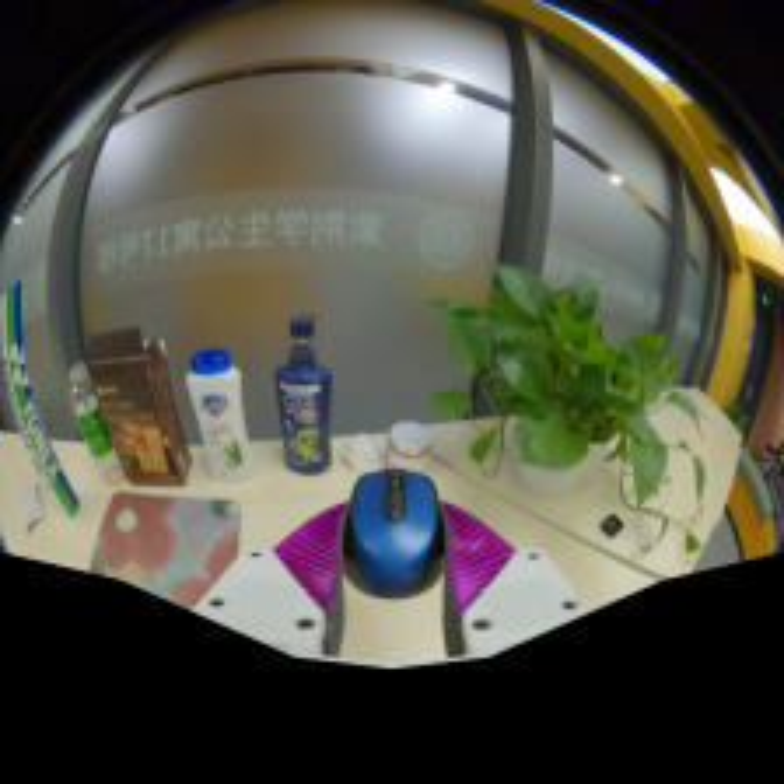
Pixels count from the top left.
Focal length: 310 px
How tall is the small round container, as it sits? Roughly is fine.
70 mm.

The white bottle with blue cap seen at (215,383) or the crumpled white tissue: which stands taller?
The white bottle with blue cap.

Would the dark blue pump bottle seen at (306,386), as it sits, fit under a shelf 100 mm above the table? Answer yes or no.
No.

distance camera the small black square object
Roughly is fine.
369 mm.

